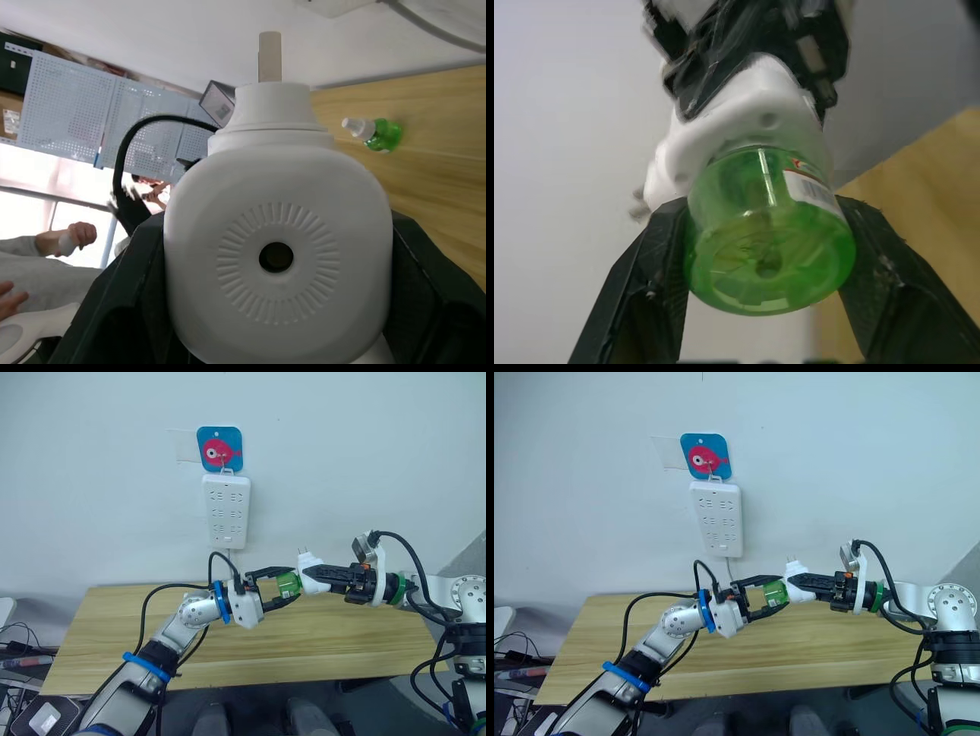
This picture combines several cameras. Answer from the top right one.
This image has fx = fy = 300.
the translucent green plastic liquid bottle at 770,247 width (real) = 3.7 centimeters.
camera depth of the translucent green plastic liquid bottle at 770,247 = 7.1 centimeters.
